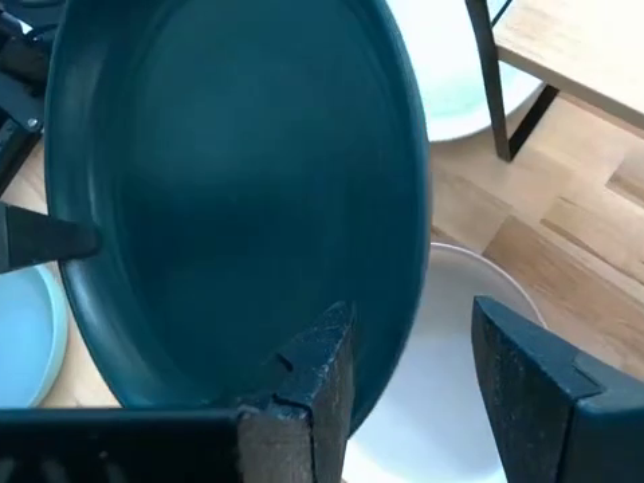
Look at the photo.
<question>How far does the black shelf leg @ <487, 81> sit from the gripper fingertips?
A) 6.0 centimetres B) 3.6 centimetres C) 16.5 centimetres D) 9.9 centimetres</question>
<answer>C) 16.5 centimetres</answer>
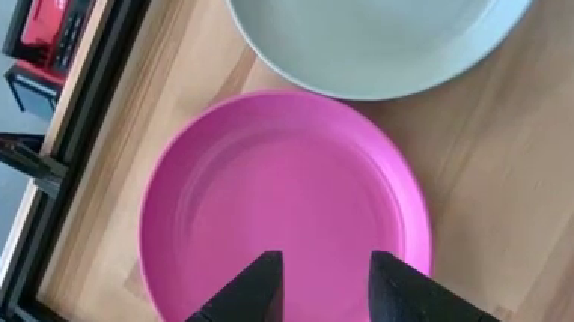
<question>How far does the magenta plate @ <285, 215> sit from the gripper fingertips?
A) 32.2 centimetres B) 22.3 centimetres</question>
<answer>B) 22.3 centimetres</answer>
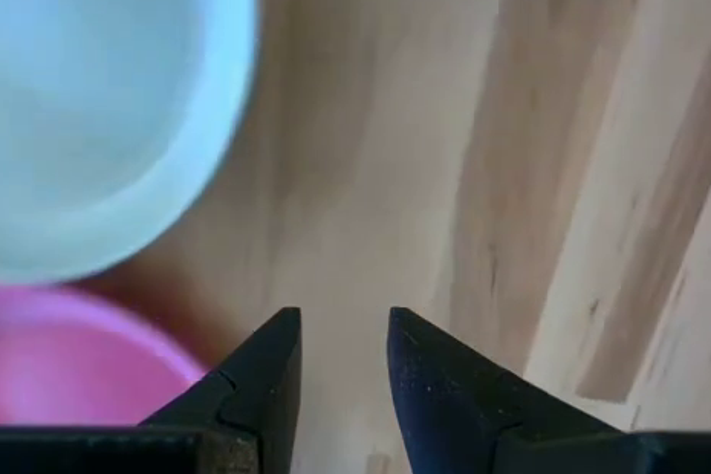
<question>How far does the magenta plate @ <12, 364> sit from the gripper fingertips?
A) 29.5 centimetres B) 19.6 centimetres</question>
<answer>B) 19.6 centimetres</answer>
